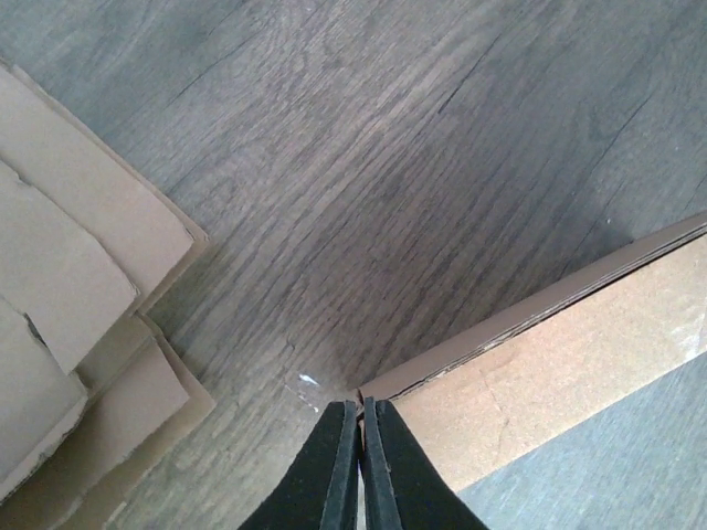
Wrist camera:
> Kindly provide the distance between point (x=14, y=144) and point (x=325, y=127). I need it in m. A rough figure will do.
Straight line: 0.19 m.
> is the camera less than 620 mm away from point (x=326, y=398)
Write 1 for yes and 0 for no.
1
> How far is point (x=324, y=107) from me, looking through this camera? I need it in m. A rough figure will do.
Estimated at 0.28 m.
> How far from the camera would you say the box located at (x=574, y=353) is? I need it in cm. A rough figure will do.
Approximately 13 cm.
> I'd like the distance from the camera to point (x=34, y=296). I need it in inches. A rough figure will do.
Roughly 10 in.
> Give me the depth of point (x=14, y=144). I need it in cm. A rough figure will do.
It's 26 cm away.
